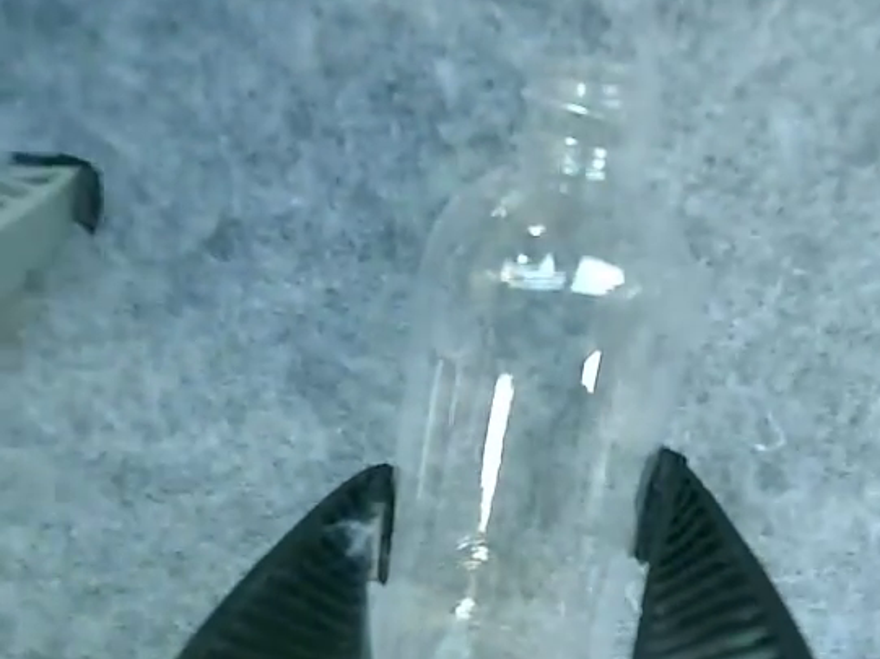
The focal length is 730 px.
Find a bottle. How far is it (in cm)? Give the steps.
Position in the image: (532, 423)
Edge pixels: (405, 389), (660, 421)
Size in pixels = sqrt((660 - 405)^2 + (421 - 389)^2) = 257 px
Physical size: about 4.6 cm
Distance = focal length * physical size / size in pixels = 730 * 4.6 / 257 = 13.1 cm
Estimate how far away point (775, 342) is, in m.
0.132
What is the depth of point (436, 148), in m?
0.120
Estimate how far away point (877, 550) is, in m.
0.149
